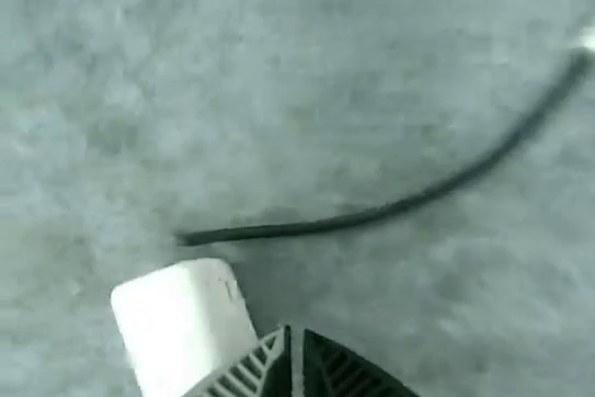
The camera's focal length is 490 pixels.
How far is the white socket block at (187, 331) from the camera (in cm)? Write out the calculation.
Actual size ≈ 3.1 cm
Edge pixels: (129, 353), (246, 311)
Apparent size = √((246 - 129)² + (353 - 311)²) = 124 px
Distance = focal length · actual size / apparent size = 490 · 3.1 / 124 = 12.2 cm
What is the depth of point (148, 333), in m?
0.124
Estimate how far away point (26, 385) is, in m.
0.141
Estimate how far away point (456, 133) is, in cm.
14.4
